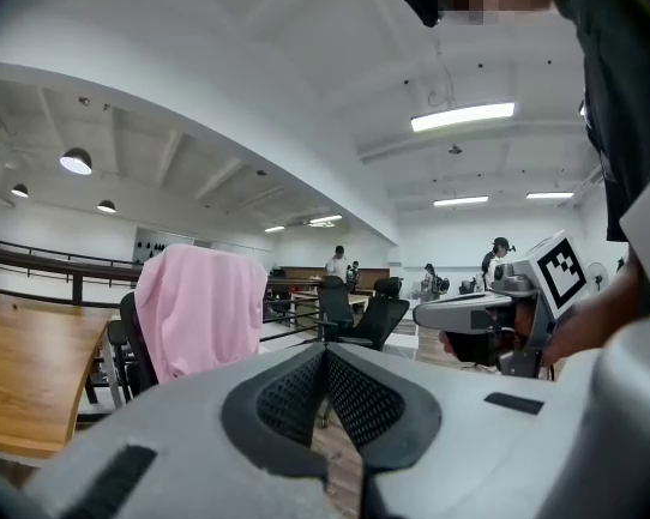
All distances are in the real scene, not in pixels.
Prompt: How far is point 342,197 to point 361,145? Tell me briefly.
Response: I get 4.8 ft.

Prompt: How far are point 345,323 and point 236,174 from each other? Tell me briefly.
Response: 15.8 ft

Prompt: Determine whether point 361,145 is located at a distance greater than 20 ft from the camera. Write 1 for yes and 0 for no.
Response: 0

Prompt: Give me the depth of point 236,174. Tell me briefly.
Response: Looks like 14.7 ft.

